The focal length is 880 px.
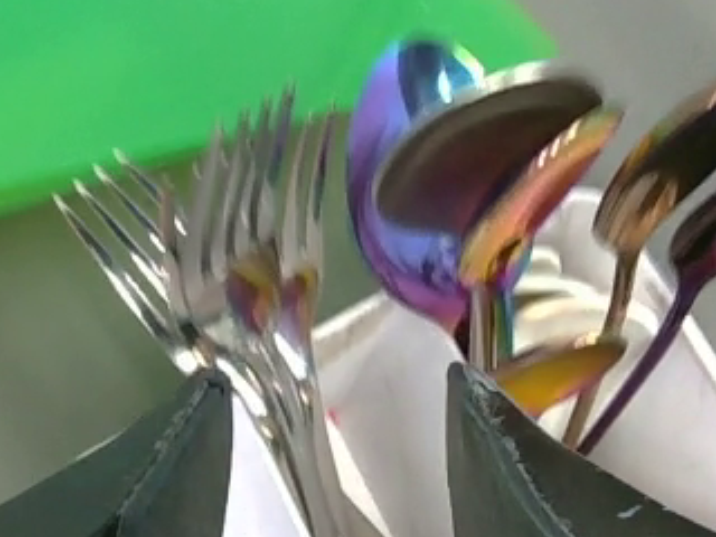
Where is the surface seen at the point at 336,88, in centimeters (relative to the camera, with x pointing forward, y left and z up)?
(28.5, 0.7, 5.8)

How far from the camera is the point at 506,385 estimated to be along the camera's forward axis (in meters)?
0.198

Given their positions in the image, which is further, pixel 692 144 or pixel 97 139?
pixel 97 139

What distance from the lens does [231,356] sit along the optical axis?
208 mm

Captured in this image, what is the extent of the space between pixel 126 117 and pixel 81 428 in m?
0.115

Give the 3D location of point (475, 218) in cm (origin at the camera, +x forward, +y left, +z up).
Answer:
(17.9, -2.4, 1.0)

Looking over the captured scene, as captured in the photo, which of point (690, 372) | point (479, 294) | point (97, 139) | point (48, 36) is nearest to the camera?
point (479, 294)

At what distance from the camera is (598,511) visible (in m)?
0.086

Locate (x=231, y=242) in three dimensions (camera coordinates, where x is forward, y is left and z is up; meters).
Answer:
(0.196, 0.029, 0.006)

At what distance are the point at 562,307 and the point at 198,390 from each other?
0.363ft

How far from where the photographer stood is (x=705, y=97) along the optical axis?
0.156 meters

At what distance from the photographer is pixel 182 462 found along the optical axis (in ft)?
0.345

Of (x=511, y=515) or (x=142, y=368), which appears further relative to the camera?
(x=142, y=368)

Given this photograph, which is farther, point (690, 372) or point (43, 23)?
point (43, 23)

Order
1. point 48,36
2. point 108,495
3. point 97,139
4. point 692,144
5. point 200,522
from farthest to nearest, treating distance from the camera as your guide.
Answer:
point 48,36 > point 97,139 > point 692,144 > point 200,522 > point 108,495

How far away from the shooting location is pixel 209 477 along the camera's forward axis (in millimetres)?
125

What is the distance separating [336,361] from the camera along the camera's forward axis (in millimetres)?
258

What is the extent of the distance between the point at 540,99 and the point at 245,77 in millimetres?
142

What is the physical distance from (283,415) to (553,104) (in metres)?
0.101

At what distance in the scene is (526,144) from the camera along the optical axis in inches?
6.65

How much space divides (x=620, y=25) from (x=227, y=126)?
0.887 feet

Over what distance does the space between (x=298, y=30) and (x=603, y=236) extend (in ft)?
0.532

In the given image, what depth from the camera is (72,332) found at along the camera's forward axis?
31.7 centimetres
